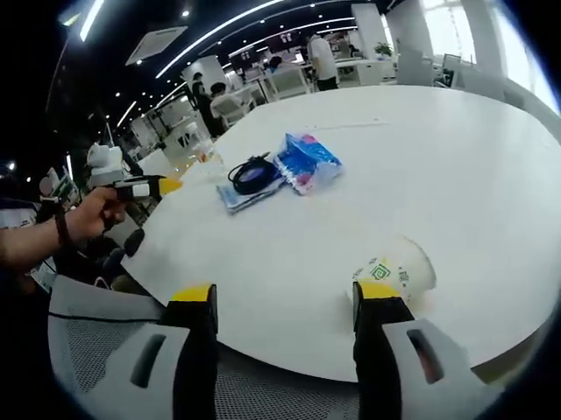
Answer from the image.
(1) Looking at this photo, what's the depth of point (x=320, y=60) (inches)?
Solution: 75.0 inches
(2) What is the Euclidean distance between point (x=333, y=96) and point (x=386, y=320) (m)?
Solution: 0.955 meters
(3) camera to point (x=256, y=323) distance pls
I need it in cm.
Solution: 19.3 centimeters
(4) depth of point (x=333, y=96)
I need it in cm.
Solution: 77.6 centimeters
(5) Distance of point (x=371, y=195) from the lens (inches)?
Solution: 10.9 inches
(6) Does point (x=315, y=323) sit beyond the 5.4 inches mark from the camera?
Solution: yes
